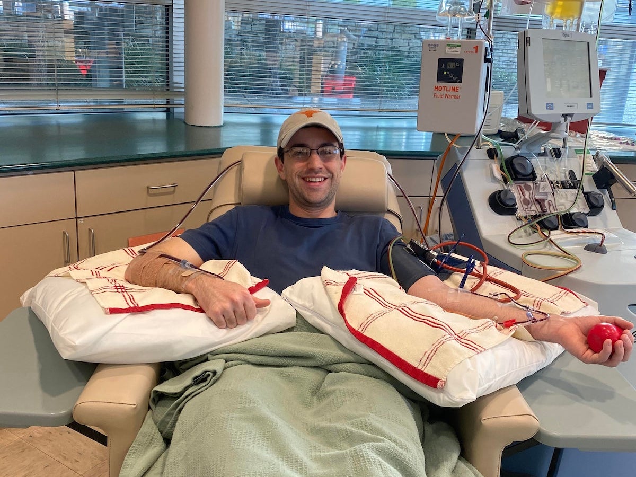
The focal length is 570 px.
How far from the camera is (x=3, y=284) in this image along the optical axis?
2.13 m

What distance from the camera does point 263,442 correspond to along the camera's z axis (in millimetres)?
1029

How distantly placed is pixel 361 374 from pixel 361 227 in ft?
2.07

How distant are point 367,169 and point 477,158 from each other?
48 cm

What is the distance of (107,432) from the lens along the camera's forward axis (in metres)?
1.11

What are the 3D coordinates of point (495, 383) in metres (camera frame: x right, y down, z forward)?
(0.36, 0.30, 1.17)

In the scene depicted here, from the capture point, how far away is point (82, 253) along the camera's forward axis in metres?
2.26

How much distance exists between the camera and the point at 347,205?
6.34 ft

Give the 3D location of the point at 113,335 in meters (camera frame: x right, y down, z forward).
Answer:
(-0.42, 0.20, 1.18)

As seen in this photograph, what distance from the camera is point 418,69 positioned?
3.64 meters

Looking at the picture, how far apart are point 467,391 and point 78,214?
5.50 ft

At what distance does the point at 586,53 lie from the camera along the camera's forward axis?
2059mm

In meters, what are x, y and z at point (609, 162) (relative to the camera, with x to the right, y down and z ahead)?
(1.10, -0.29, 2.16)

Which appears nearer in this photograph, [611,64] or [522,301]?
[522,301]

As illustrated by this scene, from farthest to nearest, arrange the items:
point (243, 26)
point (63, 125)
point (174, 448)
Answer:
1. point (243, 26)
2. point (63, 125)
3. point (174, 448)

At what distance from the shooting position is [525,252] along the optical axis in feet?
6.13

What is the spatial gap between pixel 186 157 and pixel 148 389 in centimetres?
140

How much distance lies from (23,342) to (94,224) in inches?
40.0

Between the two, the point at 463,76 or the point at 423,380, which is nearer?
the point at 423,380

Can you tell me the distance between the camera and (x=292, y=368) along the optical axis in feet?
4.25

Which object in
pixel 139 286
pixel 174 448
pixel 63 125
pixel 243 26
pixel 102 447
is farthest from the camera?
pixel 243 26

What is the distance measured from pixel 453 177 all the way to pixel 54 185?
1470 mm

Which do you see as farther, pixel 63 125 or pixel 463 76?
pixel 63 125
